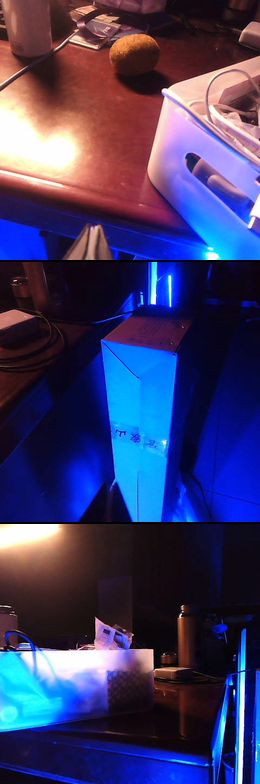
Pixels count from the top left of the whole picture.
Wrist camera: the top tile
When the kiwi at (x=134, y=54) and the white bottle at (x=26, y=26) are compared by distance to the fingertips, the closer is the kiwi.
